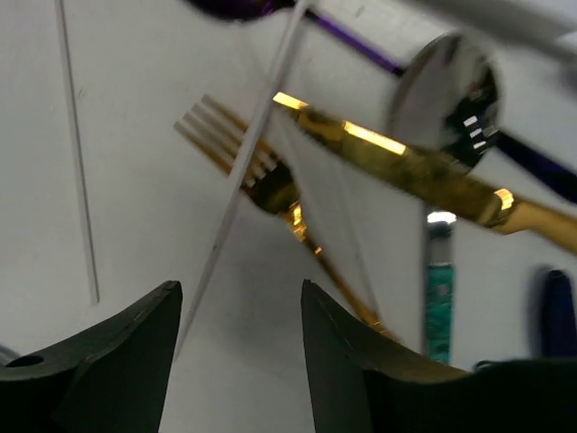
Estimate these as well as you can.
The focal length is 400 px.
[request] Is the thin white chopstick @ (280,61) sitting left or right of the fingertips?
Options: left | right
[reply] right
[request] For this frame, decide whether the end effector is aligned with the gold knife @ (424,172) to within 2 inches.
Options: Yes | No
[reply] No
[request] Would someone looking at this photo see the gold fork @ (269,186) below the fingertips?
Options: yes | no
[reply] no
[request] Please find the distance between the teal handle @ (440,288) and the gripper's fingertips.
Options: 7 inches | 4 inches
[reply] 4 inches
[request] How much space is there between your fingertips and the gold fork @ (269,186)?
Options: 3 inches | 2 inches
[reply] 3 inches
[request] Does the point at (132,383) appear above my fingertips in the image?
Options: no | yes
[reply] no
